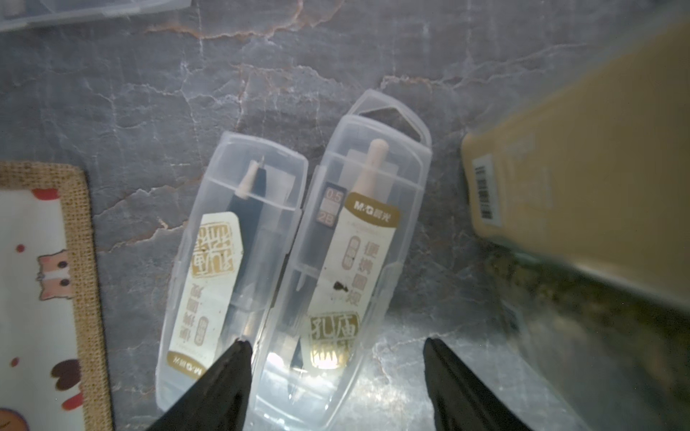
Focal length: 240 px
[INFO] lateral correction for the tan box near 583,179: Right 5 centimeters
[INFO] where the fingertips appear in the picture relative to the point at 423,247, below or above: Below
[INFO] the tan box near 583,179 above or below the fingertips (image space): Above
